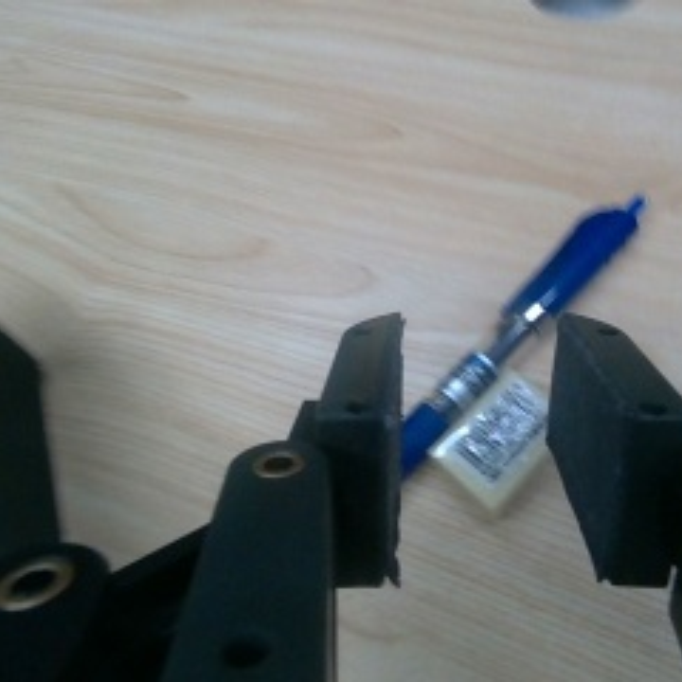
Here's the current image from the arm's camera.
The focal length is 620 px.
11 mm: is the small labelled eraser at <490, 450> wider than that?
Yes

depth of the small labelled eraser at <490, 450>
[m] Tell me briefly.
The depth of the small labelled eraser at <490, 450> is 0.154 m.

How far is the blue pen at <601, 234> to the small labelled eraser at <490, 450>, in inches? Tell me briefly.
Straight-line distance, the blue pen at <601, 234> to the small labelled eraser at <490, 450>: 3.0 in.

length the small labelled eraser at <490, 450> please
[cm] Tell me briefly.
End to end, the small labelled eraser at <490, 450> spans about 3.1 cm.

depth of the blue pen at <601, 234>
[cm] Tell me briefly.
Measured from the camera, the blue pen at <601, 234> is 18.3 cm away.

